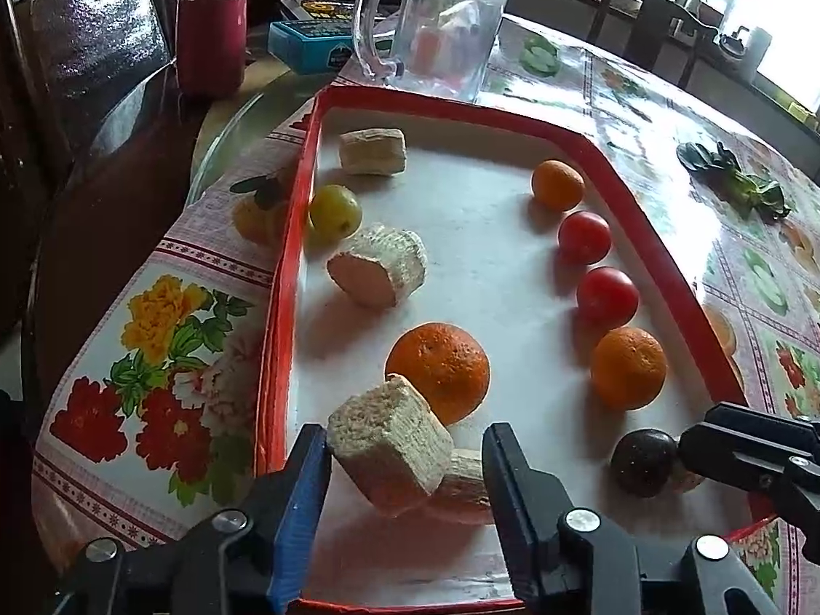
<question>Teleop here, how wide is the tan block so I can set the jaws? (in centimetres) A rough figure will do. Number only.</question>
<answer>3</answer>
